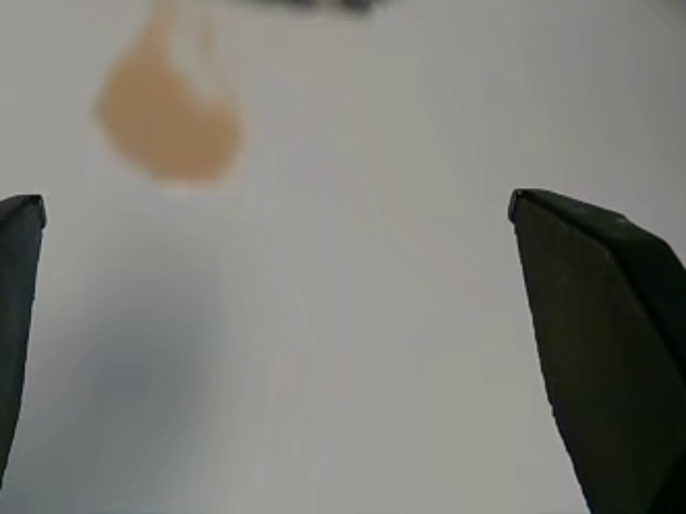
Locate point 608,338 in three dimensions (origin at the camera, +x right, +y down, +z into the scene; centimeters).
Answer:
(3.1, 0.9, 10.3)

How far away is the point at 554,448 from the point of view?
27.3cm

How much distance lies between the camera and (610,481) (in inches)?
3.95

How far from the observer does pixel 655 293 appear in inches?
3.83

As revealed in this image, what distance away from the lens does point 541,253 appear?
0.120 metres

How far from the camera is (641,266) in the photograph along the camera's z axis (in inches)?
4.00

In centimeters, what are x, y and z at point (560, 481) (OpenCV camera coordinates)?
(6.5, 6.8, 27.0)

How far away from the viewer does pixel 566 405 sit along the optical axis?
11.3cm

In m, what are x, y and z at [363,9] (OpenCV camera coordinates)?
(0.007, -0.090, 0.295)

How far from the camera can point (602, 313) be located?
10.4cm

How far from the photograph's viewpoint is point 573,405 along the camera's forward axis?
11.1 cm

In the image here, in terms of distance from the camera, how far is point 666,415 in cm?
9.0
